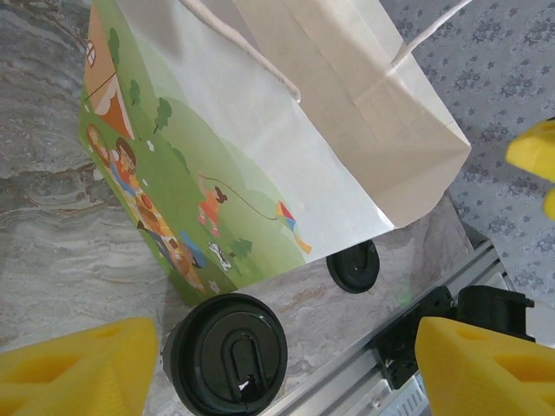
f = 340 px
depth at the point at <384, 220> (centimeters): 14
camera-to-point at <48, 89> distance (centimeters): 35
camera range to the point at <253, 336> (centimeters): 25
farther from lens, the point at <169, 345> or the point at <340, 256>: point at <340, 256>
depth of the point at <167, 374> (centimeters): 25
range to the point at <487, 129> (centimeters): 65
distance between the point at <167, 374> and the point at <384, 220> (centimeters): 21
